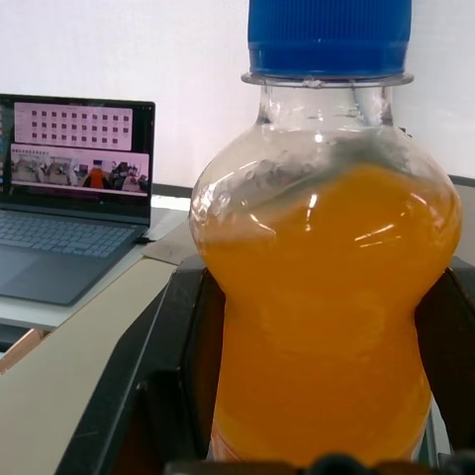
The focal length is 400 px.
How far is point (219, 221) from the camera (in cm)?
7.3
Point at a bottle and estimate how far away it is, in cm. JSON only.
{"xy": [325, 220], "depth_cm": 6.8}
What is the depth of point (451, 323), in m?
0.073
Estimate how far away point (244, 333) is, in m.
0.080
